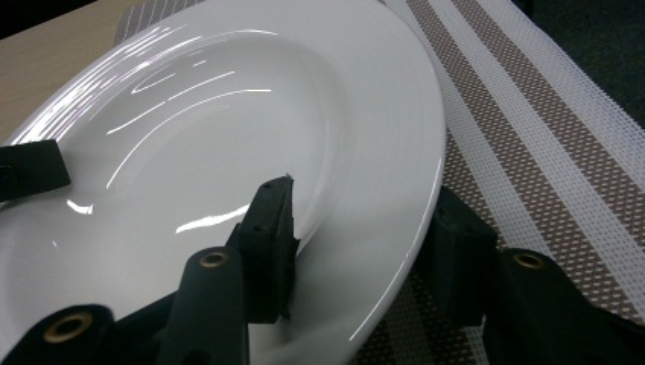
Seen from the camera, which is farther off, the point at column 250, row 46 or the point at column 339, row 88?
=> the point at column 250, row 46
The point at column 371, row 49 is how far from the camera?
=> approximately 0.117 m
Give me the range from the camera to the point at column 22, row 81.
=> approximately 0.335 m
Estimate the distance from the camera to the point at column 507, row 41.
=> approximately 0.167 m
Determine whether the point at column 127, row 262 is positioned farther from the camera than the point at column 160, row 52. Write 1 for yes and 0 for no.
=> 0
